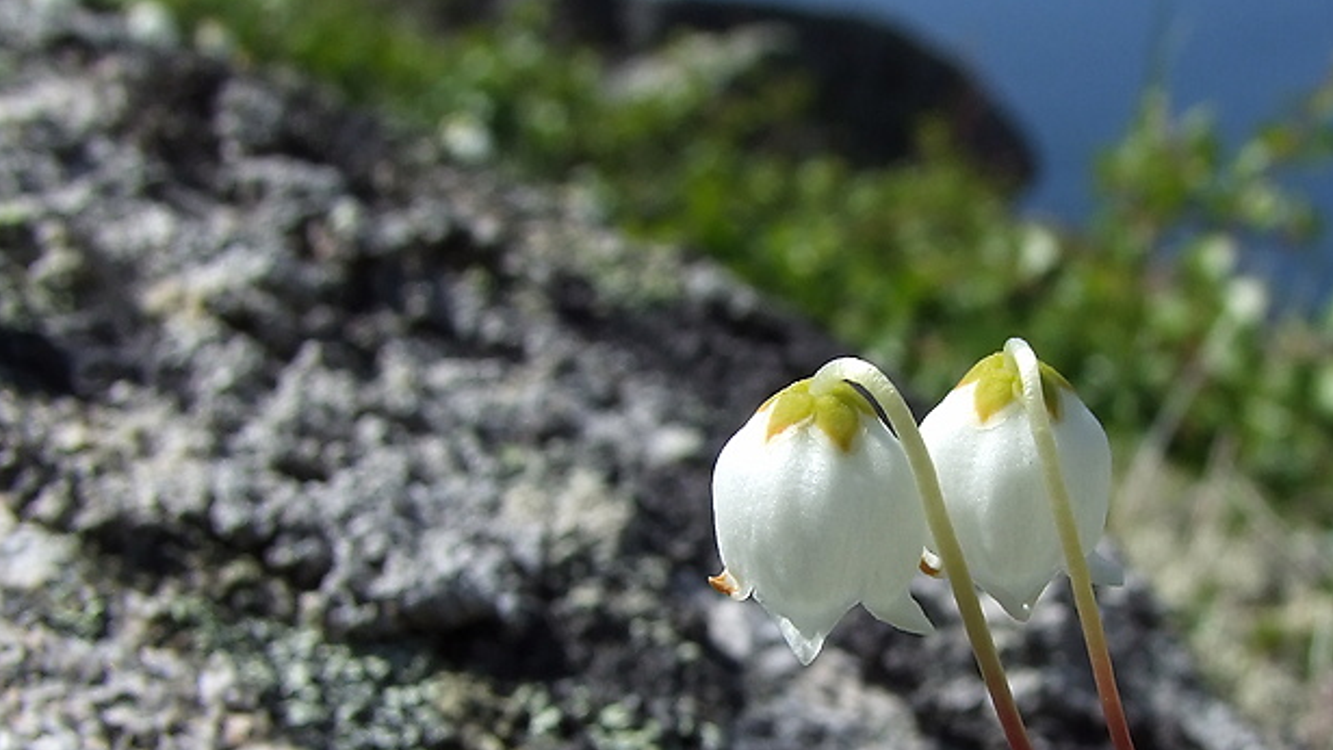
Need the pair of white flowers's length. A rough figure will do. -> About 2 cm.
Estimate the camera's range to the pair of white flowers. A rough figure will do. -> About 12 cm.
